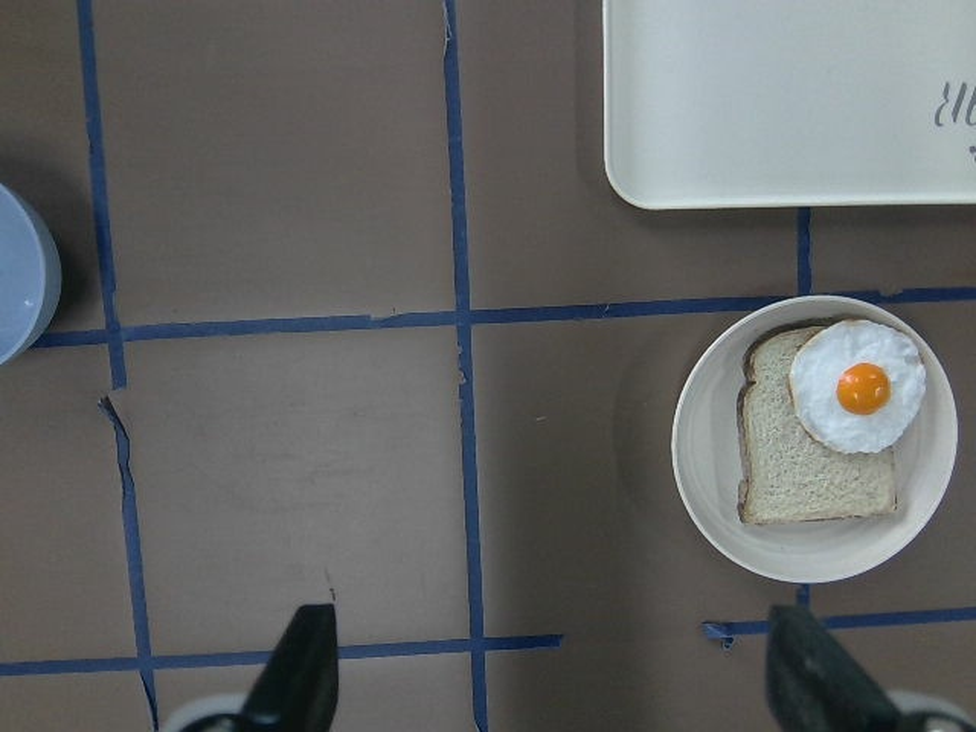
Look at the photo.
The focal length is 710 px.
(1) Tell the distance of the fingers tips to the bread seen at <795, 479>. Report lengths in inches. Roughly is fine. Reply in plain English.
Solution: From the fingertips, the distance to the bread seen at <795, 479> comes to 15 inches.
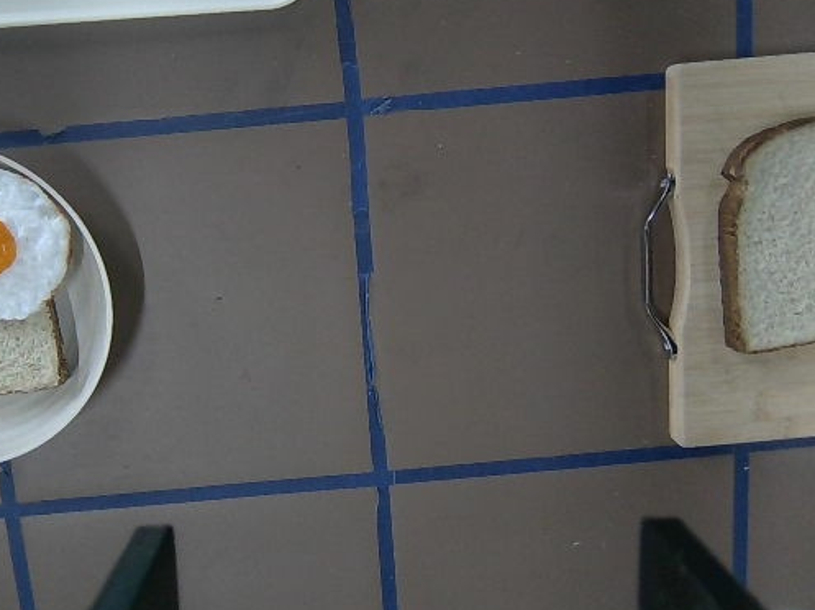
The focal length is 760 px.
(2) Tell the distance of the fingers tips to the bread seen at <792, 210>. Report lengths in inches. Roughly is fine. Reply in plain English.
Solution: From the fingertips, the distance to the bread seen at <792, 210> comes to 15 inches.
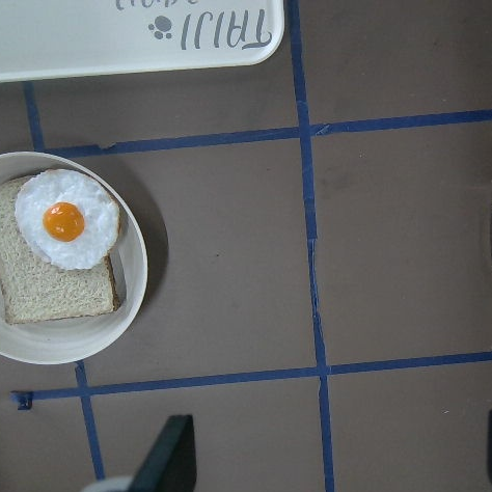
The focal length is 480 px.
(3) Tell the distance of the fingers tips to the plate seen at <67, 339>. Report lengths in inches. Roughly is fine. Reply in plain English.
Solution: From the fingertips, the distance to the plate seen at <67, 339> comes to 15 inches.
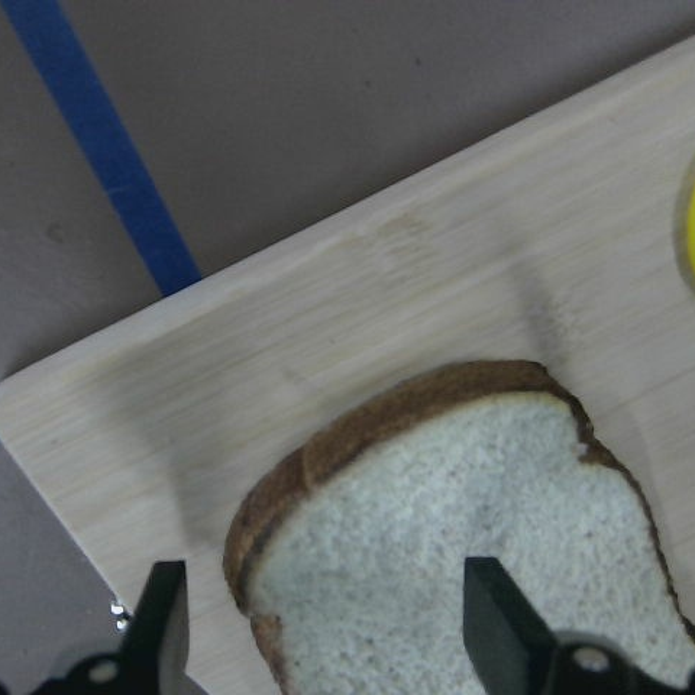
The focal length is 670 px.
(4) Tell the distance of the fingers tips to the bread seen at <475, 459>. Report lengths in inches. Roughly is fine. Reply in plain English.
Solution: From the fingertips, the distance to the bread seen at <475, 459> comes to 2 inches.
